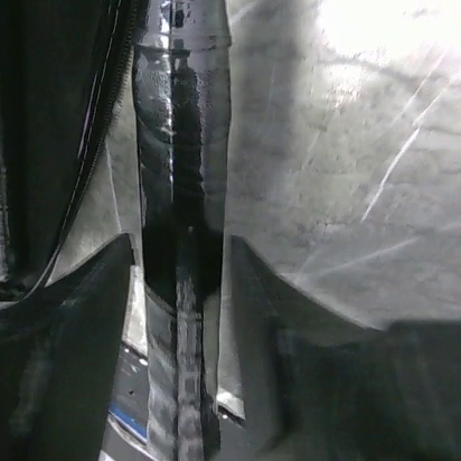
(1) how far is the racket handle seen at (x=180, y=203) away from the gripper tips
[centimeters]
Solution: ~3.3 centimeters
